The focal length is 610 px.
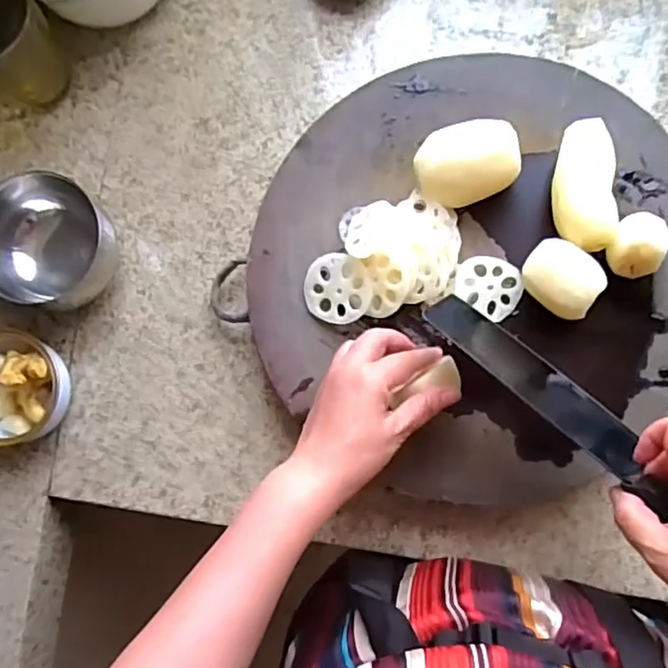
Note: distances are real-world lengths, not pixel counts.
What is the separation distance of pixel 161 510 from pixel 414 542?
8.94 inches

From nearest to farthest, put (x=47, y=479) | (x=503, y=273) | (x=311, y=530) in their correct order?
(x=311, y=530) < (x=503, y=273) < (x=47, y=479)

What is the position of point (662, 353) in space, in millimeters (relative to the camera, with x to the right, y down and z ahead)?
(258, 17, 464)

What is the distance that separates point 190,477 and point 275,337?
15.0cm

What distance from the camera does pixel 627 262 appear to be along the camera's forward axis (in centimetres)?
45.5

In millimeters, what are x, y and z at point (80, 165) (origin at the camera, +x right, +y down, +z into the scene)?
(-235, -150, 621)

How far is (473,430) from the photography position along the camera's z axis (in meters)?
0.473

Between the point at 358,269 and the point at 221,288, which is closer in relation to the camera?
the point at 358,269

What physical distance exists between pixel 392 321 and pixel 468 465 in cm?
13.1

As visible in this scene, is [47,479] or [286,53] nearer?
[47,479]

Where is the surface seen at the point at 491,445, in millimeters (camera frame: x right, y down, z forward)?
(126, 91, 469)

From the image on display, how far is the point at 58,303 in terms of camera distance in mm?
546

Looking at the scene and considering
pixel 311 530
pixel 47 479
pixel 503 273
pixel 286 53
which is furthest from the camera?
pixel 286 53

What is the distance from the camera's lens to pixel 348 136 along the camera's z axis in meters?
0.541

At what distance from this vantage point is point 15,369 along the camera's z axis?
535 millimetres

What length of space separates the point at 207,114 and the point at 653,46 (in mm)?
401

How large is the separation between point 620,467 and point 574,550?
14.8cm

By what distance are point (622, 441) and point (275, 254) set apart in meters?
0.309

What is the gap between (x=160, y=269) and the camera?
0.586m

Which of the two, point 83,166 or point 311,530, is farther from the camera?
point 83,166

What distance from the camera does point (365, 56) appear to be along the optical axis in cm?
60.2

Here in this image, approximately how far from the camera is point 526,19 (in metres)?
0.583

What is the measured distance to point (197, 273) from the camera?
58.0 cm
